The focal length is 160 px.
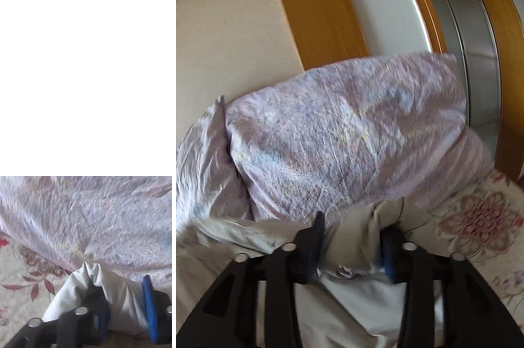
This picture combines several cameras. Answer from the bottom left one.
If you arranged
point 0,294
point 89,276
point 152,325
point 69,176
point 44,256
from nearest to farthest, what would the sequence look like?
point 152,325
point 89,276
point 0,294
point 69,176
point 44,256

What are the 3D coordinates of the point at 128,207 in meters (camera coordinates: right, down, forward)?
(0.081, -0.107, 0.284)

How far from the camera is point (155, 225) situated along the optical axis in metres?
0.274

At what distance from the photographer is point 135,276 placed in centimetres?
30.6

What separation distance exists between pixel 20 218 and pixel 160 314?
32.6 cm

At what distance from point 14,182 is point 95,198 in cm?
20.0

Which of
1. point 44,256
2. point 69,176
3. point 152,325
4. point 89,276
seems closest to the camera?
point 152,325

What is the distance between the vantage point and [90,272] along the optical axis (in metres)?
0.104

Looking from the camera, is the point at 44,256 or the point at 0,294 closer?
the point at 0,294

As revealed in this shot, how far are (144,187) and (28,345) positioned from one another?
0.299 m

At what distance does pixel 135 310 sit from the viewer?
0.313ft

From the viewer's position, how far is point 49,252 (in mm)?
322

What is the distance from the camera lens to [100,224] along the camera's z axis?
0.986 feet

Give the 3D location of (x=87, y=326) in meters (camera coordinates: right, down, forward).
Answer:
(-0.001, 0.032, 0.074)

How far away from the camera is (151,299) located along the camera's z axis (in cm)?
8.3

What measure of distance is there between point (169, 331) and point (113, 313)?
0.134 feet

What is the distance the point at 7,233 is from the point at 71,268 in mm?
173

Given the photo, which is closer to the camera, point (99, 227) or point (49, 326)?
point (49, 326)

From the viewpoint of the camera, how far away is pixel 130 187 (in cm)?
26.7

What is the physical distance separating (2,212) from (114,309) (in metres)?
0.344

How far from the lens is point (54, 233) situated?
0.305m

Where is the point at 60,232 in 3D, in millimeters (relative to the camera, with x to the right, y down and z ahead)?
(-51, -57, 304)

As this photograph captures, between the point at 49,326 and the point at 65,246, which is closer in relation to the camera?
the point at 49,326
